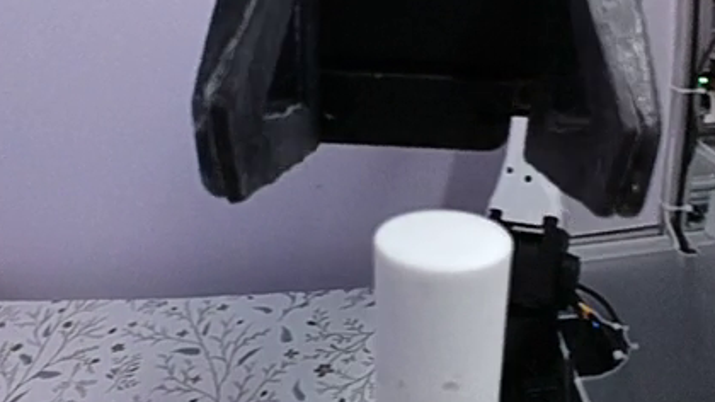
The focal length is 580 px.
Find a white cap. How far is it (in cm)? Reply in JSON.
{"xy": [441, 259], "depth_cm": 5.9}
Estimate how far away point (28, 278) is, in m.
0.704
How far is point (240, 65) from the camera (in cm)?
7.6
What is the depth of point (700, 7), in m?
0.617
